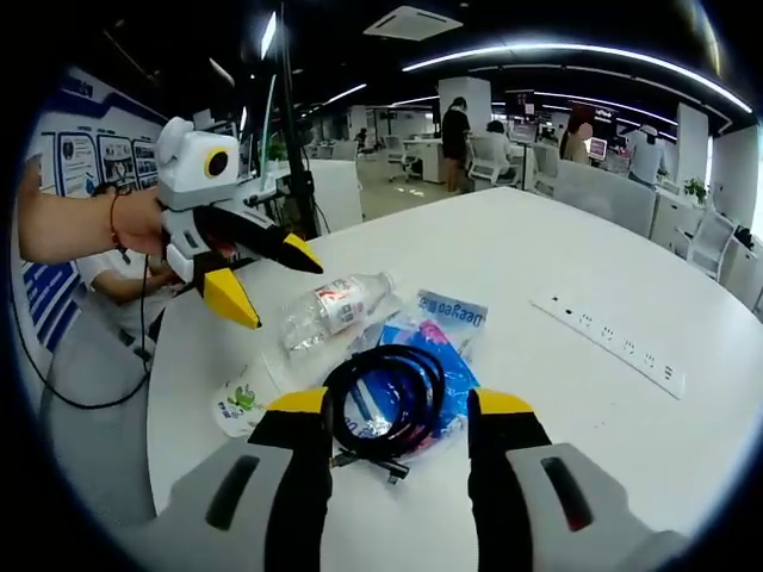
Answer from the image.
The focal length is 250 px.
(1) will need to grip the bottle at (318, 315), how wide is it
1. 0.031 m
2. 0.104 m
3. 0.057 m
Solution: 3. 0.057 m
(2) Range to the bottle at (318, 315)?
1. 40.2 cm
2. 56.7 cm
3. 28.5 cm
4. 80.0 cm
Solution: 3. 28.5 cm
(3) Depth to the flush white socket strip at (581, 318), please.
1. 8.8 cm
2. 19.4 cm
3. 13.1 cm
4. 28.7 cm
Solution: 4. 28.7 cm
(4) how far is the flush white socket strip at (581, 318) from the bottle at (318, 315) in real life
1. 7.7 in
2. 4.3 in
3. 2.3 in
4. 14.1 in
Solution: 4. 14.1 in
